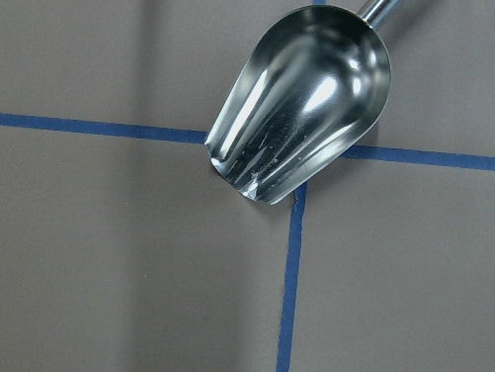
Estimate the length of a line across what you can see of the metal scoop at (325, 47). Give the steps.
Actual size ≈ 8.5 cm
Edges: (282, 20), (389, 87)
Apparent size = √((389 − 282)² + (87 − 20)²) = 126 px
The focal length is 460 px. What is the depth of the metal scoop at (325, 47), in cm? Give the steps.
Distance = focal length × actual size ÷ apparent size = 460 × 8.5 ÷ 126 = 31.0 cm
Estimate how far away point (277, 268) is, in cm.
34.7
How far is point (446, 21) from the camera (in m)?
0.341
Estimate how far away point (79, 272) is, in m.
0.358
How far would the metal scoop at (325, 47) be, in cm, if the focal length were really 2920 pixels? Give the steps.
Distance = focal length × actual size ÷ apparent size = 2920 × 8.5 ÷ 126 = 197.0 cm
